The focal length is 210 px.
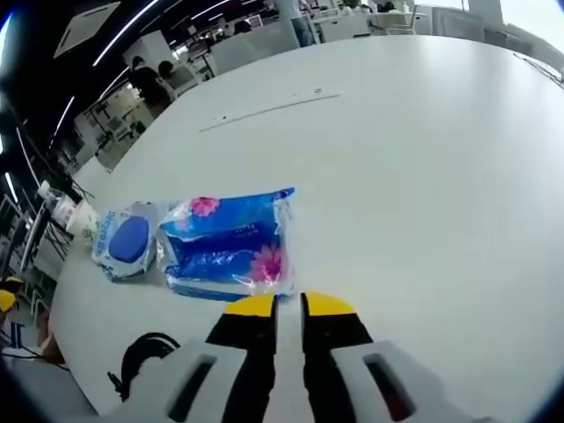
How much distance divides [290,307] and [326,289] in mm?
31

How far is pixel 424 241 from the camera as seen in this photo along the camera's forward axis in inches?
5.68

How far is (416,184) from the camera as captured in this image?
17.6 cm

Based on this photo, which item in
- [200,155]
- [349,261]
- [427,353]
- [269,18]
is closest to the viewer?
[427,353]

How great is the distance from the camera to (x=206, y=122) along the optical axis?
0.460m

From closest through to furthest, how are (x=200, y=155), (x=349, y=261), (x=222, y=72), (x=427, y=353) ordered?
1. (x=427, y=353)
2. (x=349, y=261)
3. (x=200, y=155)
4. (x=222, y=72)

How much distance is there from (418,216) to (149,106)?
398.4 cm

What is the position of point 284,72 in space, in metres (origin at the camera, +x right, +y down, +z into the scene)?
(0.005, -0.403, 0.521)

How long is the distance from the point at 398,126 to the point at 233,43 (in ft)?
3.351

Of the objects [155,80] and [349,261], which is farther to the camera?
[155,80]

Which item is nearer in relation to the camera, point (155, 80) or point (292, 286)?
point (292, 286)

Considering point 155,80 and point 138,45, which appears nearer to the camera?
point 155,80

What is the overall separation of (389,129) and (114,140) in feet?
16.542

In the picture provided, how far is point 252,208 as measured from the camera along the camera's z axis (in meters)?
0.187

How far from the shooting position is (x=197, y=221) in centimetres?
19.9

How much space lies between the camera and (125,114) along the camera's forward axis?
10.472 feet

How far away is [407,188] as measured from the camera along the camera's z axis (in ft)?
0.584

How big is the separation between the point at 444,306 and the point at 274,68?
0.745 meters

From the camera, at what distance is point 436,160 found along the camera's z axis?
0.182 meters

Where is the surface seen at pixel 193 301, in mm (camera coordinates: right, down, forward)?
(-87, 90, 184)

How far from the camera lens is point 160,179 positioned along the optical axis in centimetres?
36.5

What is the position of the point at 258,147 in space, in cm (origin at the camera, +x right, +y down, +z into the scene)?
(-3.4, -9.4, 30.3)

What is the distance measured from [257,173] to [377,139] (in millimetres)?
157
